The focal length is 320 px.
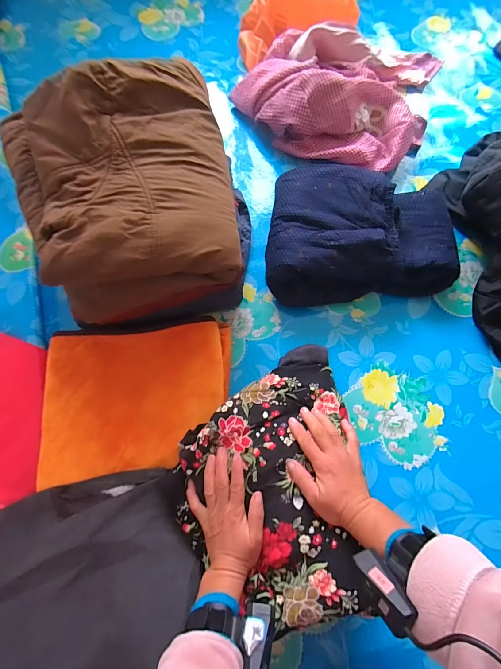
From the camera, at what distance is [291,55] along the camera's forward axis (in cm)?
74.6

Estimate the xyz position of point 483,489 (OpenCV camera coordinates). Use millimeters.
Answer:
(400, 266, 545)

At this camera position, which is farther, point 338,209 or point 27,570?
point 338,209

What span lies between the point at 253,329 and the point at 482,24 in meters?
1.116

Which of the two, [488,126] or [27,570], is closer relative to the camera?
[27,570]

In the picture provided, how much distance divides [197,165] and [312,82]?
0.412 meters

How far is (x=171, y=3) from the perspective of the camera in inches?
36.05

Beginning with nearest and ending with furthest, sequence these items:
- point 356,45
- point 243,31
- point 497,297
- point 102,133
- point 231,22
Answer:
point 102,133 < point 497,297 < point 356,45 < point 243,31 < point 231,22

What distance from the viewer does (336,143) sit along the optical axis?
0.739 m

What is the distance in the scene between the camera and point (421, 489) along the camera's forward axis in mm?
544

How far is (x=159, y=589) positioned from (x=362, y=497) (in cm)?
30.3

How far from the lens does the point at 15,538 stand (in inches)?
18.26

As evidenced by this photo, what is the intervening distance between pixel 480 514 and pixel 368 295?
42.6 cm

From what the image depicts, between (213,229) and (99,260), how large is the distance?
15.8 centimetres

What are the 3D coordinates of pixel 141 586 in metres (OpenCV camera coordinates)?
(-0.147, 0.341, 0.430)

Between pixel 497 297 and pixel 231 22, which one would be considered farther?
pixel 231 22

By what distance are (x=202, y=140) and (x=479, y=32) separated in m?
0.984

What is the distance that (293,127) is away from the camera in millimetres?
713

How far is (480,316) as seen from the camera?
612 mm

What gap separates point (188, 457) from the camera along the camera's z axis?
463 mm

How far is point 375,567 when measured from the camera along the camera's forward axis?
33.7cm

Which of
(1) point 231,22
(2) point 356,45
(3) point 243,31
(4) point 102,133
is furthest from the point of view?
(1) point 231,22

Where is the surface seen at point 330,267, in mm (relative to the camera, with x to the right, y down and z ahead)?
(148, -124, 586)
